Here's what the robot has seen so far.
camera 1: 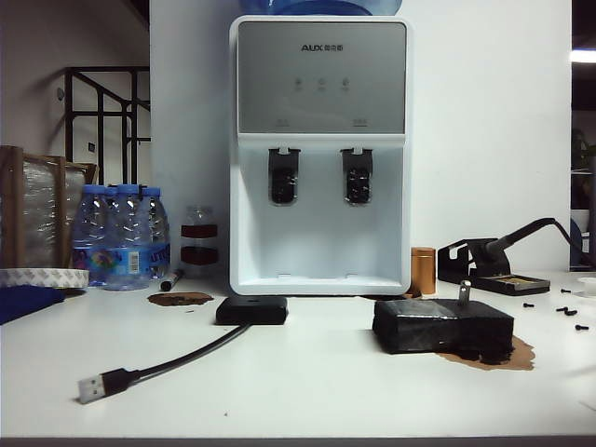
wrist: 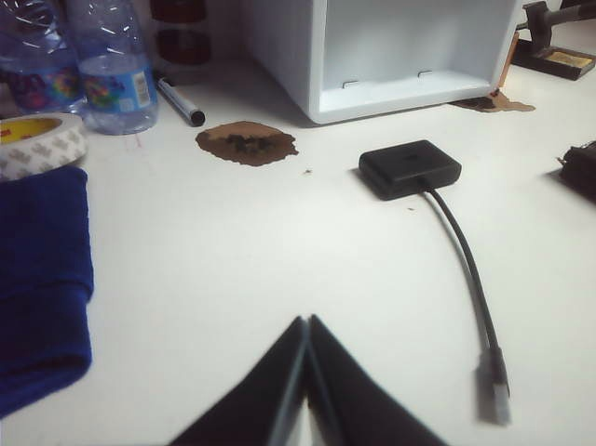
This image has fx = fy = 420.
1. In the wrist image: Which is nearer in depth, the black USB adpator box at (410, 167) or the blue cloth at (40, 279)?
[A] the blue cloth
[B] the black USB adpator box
[A] the blue cloth
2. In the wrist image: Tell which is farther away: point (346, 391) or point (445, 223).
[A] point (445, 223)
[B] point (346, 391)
[A] point (445, 223)
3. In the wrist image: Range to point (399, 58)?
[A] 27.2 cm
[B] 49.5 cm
[B] 49.5 cm
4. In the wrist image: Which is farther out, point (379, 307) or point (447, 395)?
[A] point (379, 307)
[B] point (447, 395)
[A] point (379, 307)
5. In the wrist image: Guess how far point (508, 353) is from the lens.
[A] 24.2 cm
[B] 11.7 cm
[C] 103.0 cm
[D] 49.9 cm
[A] 24.2 cm
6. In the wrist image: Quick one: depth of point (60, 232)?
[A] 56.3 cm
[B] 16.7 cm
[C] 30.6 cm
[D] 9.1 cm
[C] 30.6 cm
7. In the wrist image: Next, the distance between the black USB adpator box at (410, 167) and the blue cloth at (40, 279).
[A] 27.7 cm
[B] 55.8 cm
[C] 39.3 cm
[A] 27.7 cm
